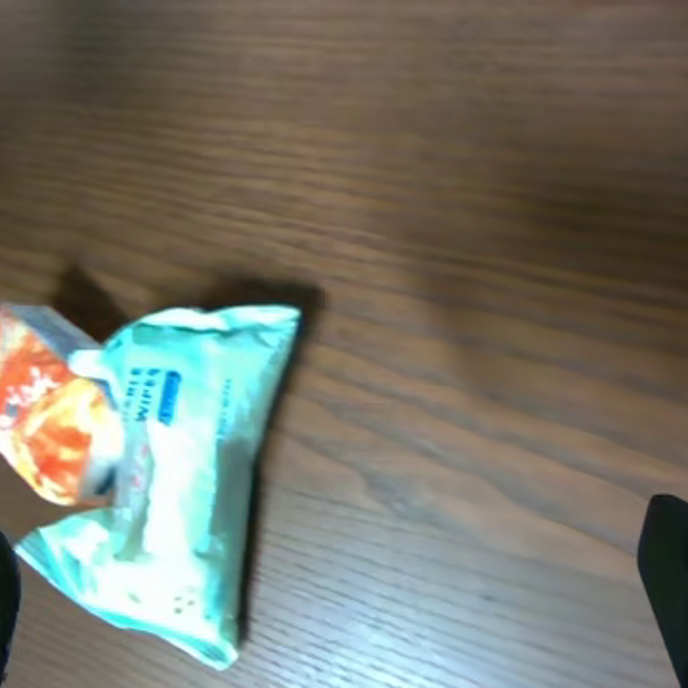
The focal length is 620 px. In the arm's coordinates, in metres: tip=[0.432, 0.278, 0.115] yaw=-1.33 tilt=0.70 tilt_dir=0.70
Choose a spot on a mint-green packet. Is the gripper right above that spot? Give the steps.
Mint-green packet: at (144, 557)
Going straight down, the gripper lands at: (436, 510)
Offset right in the image ≈ -0.087 m
Offset up in the image ≈ -0.016 m
Image right, in the arm's axes = (cos(yaw), sin(yaw)) = (cos(-1.33), sin(-1.33)) = (0.238, -0.971)
Image up, in the arm's axes = (-sin(yaw), cos(yaw)) = (0.971, 0.238)
Move = offset right × image right + offset up × image up = -0.087 × (0.238, -0.971) + (-0.016) × (0.971, 0.238) = (-0.036, 0.081) m
Goal = tip + move = (0.432, 0.278) + (-0.036, 0.081) = (0.396, 0.359) m
Distance to move = √((-0.036)² + 0.081²) = 0.089 m
Lined up (within 0.02 m)? 0.089 ≥ 0.02, so no
